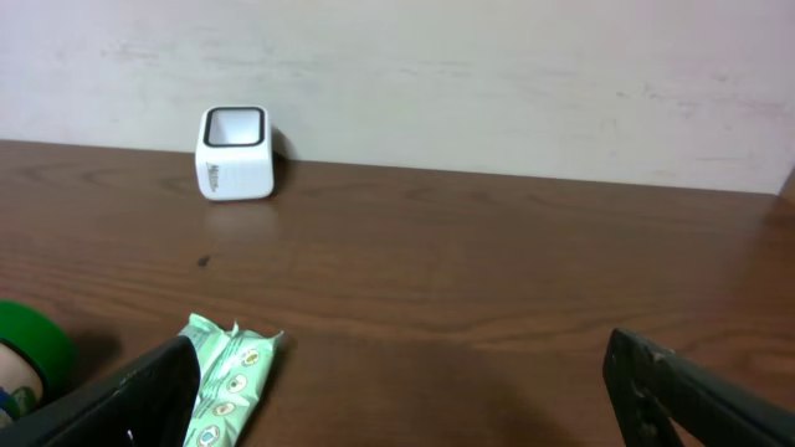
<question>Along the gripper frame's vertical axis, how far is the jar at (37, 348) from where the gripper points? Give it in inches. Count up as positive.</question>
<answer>-3.8</answer>
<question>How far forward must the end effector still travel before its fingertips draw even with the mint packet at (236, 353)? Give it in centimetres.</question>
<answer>13.5</answer>
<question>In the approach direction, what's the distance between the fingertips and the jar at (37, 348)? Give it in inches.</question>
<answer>4.4</answer>
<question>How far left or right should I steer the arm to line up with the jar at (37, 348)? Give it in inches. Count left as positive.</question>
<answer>8.4</answer>
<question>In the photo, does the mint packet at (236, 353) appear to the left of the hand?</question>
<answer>Yes</answer>
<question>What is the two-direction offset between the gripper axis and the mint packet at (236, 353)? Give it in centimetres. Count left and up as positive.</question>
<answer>(10.6, -12.0)</answer>
